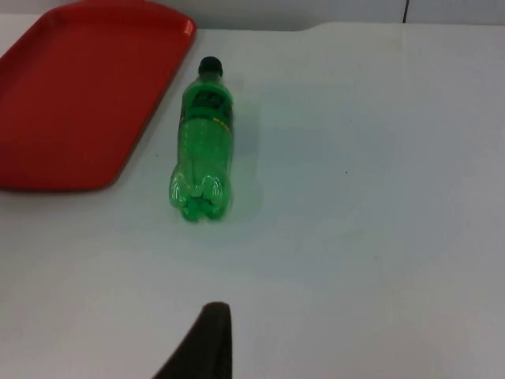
<question>Tell me if the red tray at x=84, y=78 is up or down from the green bottle in this photo.
Options: down | up</question>
<answer>up</answer>
<question>Is the green bottle narrow enough to fit between gripper fingers that open to 11 cm?
Options: Yes | No</question>
<answer>Yes</answer>
<question>Could you check if the green bottle is to the left or right of the red tray at x=84, y=78 in this image?
Options: right | left</question>
<answer>right</answer>
